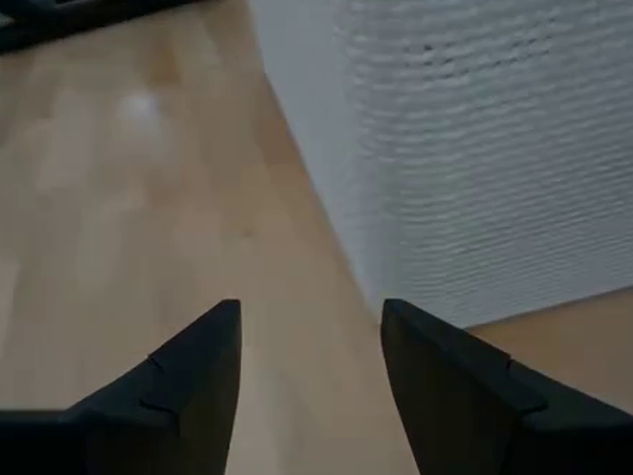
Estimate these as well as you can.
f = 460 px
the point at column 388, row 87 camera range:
12 centimeters
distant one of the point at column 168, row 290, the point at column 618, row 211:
the point at column 168, row 290
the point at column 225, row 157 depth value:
34 centimeters
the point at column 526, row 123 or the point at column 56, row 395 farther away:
the point at column 56, row 395
